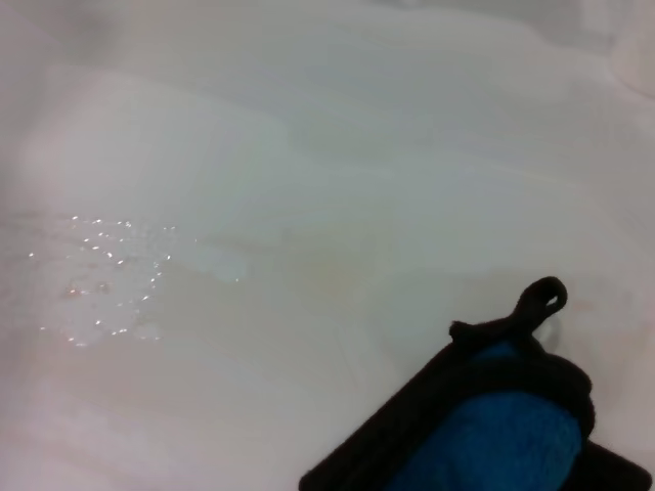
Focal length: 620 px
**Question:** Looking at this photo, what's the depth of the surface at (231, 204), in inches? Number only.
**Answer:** 8.8

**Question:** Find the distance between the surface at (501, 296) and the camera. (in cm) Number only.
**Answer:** 21.0

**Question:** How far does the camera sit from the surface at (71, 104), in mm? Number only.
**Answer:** 248

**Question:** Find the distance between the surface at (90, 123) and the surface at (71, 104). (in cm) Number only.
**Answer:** 1.4

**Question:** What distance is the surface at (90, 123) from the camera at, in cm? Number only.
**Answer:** 24.3

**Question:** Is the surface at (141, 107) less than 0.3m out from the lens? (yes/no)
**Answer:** Yes.

